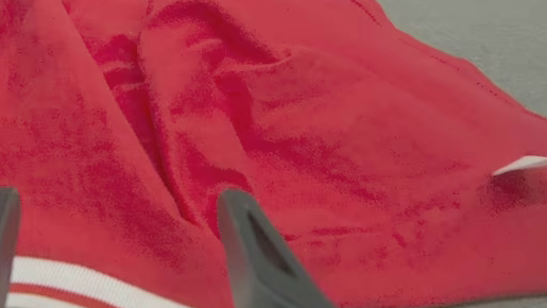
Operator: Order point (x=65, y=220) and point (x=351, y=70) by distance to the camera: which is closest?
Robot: Pretty sure it's point (x=65, y=220).
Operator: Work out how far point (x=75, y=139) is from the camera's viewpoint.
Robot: The camera is 17.5 centimeters from point (x=75, y=139).
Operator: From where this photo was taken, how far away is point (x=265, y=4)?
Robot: Somewhere near 28.2 centimeters.
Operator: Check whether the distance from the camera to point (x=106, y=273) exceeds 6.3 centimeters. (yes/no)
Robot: Yes.
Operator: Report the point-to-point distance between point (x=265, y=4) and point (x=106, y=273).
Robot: I get 18.2 centimeters.
